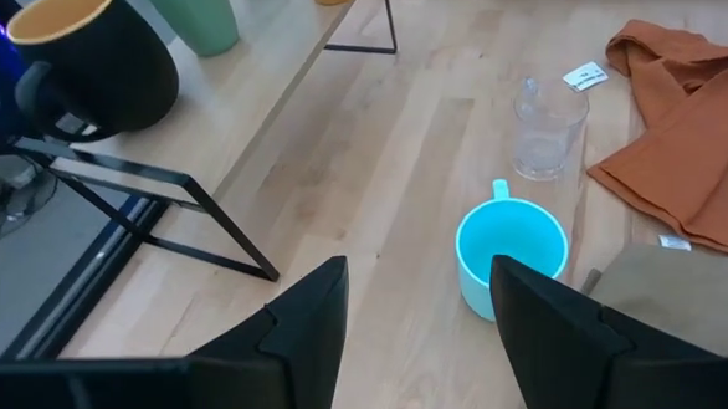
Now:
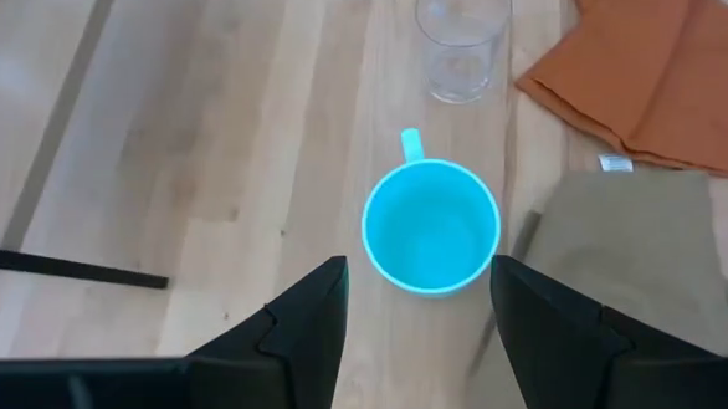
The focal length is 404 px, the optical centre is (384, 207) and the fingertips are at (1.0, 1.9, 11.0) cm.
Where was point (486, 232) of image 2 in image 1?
[553, 260]
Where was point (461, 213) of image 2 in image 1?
[535, 247]
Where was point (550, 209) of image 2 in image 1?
[611, 270]
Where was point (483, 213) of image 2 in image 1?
[554, 245]
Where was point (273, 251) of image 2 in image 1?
[368, 269]
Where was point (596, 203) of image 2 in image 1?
[654, 270]
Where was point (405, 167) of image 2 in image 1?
[495, 201]
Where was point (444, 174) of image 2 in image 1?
[525, 212]
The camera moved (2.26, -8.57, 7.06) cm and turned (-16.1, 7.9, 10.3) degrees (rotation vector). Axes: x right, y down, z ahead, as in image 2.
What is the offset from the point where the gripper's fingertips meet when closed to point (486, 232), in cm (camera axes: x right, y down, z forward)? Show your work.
Same point in image 1: (553, 260)
Lens distortion: small
Without the rotation = (553, 260) rotated by (16.1, -7.9, -10.3) degrees = (489, 121)
Disparity in y = 121 - 232 = -111 px
Pixels from centre = 121 - 207 = -86 px
Depth = (focal length * move down - pixels from centre * move ahead) / disparity = (404 * (-8.57) - (-86) * 7.06) / (-111) = (-3462.28 - (-607.16)) / (-111) = -2855.12 / (-111) = 25.7 cm
Right of the camera = (x - centre x) * depth / focal length = (486 - 384) * 25.7 / 404 = 6.5 cm
Down from the camera = (y - centre y) * depth / focal length = (232 - 207) * 25.7 / 404 = 1.6 cm
Offset = (right, down, depth) - fingertips = (6.5, 1.6, 25.7) - (1.0, 1.9, 11.0) = (5.5, -0.3, 14.7) cm
Between the fingers? no
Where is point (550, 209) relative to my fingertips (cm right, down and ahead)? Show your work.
Same point in image 1: (611, 270)
Lens distortion: small
Without the rotation = (611, 270) rotated by (16.1, -7.9, -10.3) degrees = (541, 121)
Disparity in y = 121 - 209 = -88 px
Pixels from centre = 121 - 207 = -86 px
Depth = (focal length * move down - pixels from centre * move ahead) / disparity = (404 * (-8.57) - (-86) * 7.06) / (-88) = (-3462.28 - (-607.16)) / (-88) = -2855.12 / (-88) = 32.4 cm
Right of the camera = (x - centre x) * depth / focal length = (550 - 384) * 32.4 / 404 = 13.3 cm
Down from the camera = (y - centre y) * depth / focal length = (209 - 207) * 32.4 / 404 = 0.2 cm
Offset = (right, down, depth) - fingertips = (13.3, 0.2, 32.4) - (1.0, 1.9, 11.0) = (12.3, -1.7, 21.4) cm
Between the fingers? no
